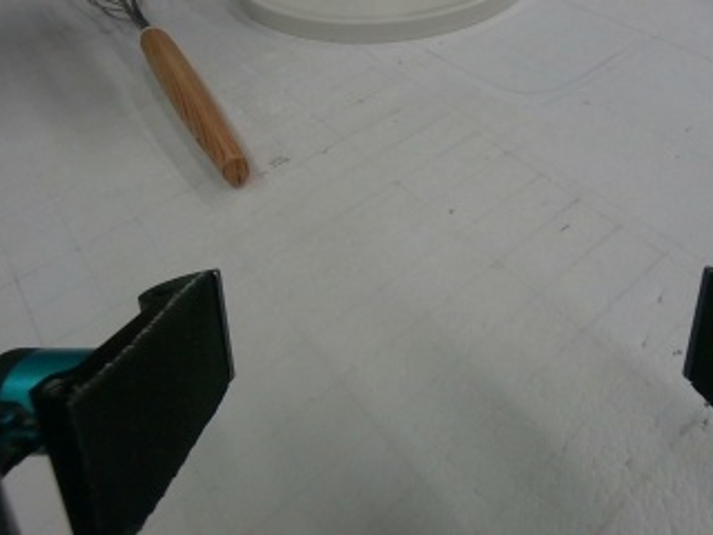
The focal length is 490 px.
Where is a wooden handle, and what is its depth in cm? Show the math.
Location: (190, 96)
Edges: (180, 115), (211, 94)
Apparent span = √((211 − 180)² + (115 − 94)²) = 37 px
Actual span ≈ 1.8 cm
Depth = focal length × actual span ÷ apparent span = 490 × 1.8 ÷ 37 = 23.8 cm
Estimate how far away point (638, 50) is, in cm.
26.0
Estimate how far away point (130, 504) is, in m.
0.062
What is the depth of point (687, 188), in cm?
19.4
